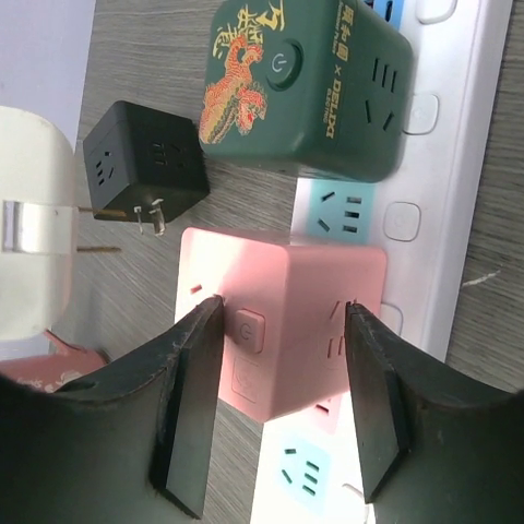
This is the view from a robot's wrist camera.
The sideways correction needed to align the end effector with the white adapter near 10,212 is 0.075m to the left.
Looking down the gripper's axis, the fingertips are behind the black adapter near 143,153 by 0.140m.
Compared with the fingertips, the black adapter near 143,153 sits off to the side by 0.092m to the left.
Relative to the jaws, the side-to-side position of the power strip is 0.050m to the right.
